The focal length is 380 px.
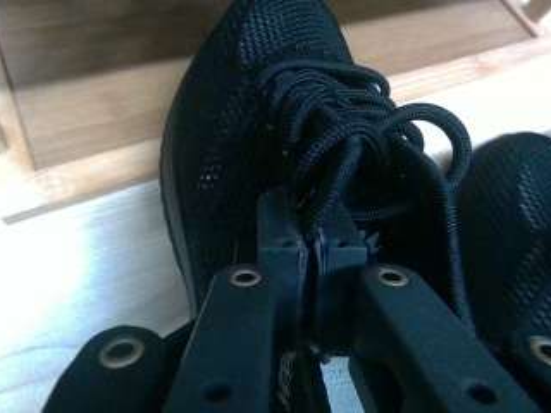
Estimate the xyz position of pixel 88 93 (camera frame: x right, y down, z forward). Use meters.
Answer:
(-0.113, -0.068, 0.221)

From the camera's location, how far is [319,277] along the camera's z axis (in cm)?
8.2

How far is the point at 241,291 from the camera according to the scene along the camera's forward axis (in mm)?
70

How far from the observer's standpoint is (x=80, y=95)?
0.219 m

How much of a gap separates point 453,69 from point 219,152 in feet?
0.853

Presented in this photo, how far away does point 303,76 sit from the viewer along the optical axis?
0.131m

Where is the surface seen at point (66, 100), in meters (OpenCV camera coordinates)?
(-0.124, -0.063, 0.215)

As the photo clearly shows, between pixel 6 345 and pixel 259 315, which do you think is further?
pixel 6 345

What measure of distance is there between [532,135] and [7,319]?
0.304 meters

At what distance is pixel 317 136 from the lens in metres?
0.102

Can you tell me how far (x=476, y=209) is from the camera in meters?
0.214

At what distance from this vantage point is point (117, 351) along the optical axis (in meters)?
0.058

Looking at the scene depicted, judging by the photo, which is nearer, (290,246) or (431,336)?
(431,336)

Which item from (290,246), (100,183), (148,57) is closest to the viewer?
(290,246)

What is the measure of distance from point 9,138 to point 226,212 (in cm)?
14.4

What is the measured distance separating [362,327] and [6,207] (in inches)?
7.36

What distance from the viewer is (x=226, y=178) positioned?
0.440ft
